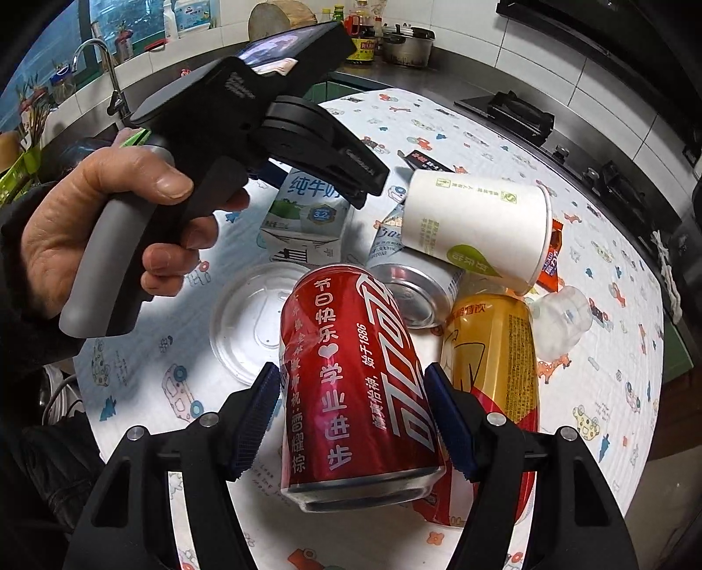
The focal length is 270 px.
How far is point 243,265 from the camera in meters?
0.226

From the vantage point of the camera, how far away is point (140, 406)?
6.12 inches

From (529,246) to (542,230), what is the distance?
1.2 cm

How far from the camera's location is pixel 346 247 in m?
0.242

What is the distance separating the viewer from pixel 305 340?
0.337 feet

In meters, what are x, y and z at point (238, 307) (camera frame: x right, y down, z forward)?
(-0.091, 0.008, 0.206)

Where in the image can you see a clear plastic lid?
(249, 319)

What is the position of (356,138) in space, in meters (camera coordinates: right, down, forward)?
(0.003, -0.084, 0.125)

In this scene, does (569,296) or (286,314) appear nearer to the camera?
(286,314)

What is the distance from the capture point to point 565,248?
271 millimetres

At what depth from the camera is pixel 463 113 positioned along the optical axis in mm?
516

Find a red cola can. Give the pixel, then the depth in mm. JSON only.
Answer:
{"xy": [355, 373], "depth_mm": 87}

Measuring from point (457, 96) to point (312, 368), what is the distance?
2.915 feet

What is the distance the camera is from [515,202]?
0.121m

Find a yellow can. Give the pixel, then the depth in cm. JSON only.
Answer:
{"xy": [496, 364], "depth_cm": 12.8}

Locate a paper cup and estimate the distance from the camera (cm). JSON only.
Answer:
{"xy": [478, 223], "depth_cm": 12.8}

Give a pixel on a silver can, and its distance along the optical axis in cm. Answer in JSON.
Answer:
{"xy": [417, 293], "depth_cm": 16.2}

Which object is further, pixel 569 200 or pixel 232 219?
pixel 569 200

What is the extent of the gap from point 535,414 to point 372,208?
0.236 meters

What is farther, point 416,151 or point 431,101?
point 431,101

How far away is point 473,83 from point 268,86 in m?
1.184

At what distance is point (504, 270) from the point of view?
0.131 metres
